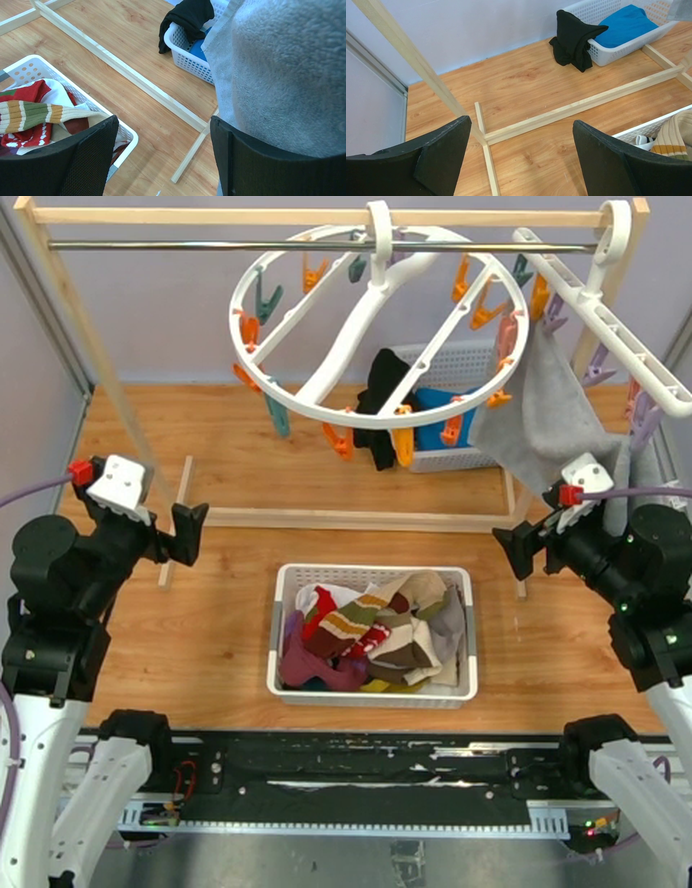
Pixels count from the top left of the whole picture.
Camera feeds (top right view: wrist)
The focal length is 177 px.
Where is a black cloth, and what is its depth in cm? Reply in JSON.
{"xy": [574, 34], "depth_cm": 51.8}
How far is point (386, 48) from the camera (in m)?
0.554
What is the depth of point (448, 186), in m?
0.109
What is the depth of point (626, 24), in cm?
62.1
